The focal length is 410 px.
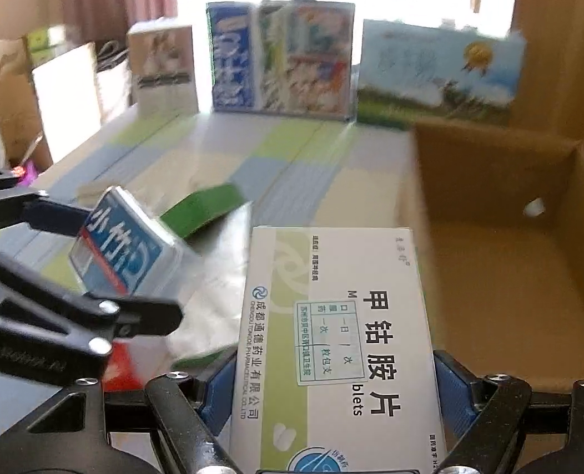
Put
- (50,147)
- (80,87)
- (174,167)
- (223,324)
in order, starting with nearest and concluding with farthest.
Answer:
(223,324)
(174,167)
(50,147)
(80,87)

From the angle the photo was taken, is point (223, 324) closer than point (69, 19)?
Yes

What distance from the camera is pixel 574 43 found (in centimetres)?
59.4

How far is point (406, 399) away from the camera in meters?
0.111

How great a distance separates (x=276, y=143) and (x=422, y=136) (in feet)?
0.965

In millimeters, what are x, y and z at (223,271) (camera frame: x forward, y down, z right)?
(360, 29, -60)

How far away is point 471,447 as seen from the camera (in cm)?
6.0

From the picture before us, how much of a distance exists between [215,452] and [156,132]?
0.742m

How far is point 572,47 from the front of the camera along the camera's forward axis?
23.64 inches

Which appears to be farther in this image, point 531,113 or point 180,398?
point 531,113

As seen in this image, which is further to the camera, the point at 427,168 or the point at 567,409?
the point at 427,168

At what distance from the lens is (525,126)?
72.9 cm

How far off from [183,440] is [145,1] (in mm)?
1849

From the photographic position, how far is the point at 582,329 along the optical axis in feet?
1.100

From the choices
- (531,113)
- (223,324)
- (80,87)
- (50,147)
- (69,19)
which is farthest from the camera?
(69,19)

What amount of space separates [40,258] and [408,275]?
1.585ft

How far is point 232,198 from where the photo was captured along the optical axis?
0.436 m

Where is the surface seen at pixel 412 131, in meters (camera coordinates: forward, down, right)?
(0.399, -0.108, 0.120)

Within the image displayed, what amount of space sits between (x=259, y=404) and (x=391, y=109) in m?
0.651

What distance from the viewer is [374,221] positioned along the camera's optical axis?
0.492m

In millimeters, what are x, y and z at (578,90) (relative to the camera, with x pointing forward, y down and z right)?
(645, -304, 555)

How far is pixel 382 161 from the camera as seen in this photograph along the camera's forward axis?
60.6 centimetres

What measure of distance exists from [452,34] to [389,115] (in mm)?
183
